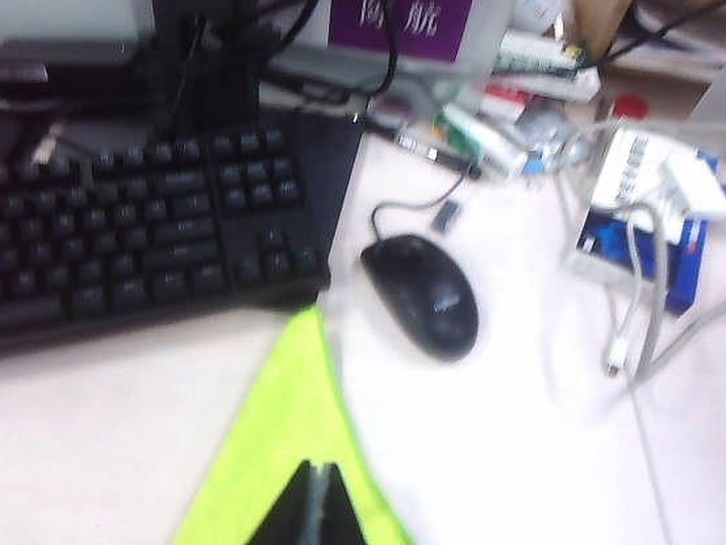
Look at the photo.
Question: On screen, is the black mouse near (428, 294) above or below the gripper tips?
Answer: Above.

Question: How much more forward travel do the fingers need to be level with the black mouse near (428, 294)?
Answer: 27.7 cm.

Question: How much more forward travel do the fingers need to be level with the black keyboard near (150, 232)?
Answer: 28.8 cm.

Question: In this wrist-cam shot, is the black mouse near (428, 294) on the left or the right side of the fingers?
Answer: Right.

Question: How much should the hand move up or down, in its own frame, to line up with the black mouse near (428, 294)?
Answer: Down 16.0 cm.

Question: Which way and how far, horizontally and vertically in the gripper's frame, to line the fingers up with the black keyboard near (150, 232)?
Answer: Left 14.7 cm, down 11.8 cm.

